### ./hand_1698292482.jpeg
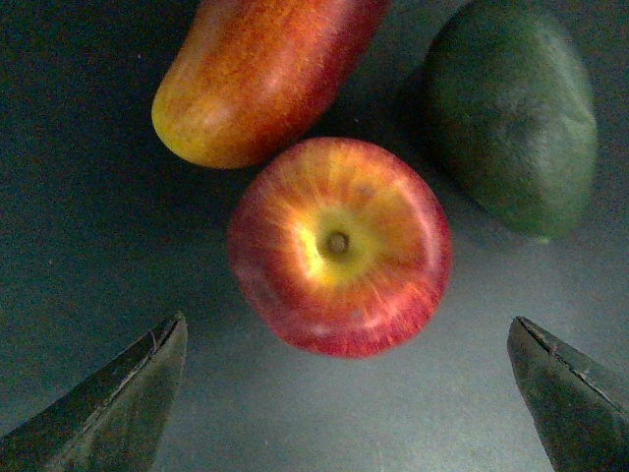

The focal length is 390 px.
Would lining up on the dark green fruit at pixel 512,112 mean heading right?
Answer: Yes
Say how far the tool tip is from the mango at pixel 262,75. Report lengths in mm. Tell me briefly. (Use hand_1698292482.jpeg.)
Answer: Estimated at 86 mm.
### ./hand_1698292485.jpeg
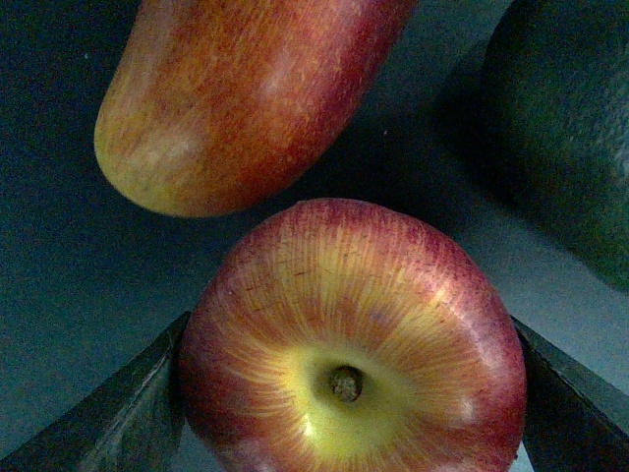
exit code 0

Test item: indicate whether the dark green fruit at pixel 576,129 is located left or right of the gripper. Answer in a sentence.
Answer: The answer is right.
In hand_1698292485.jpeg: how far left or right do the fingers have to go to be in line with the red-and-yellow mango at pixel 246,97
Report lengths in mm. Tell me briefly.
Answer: 22 mm left or so.
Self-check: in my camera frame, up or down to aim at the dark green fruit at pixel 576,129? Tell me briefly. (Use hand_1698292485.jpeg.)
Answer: Up.
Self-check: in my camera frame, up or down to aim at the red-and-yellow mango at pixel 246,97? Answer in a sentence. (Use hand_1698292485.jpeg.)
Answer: Nudge it up.
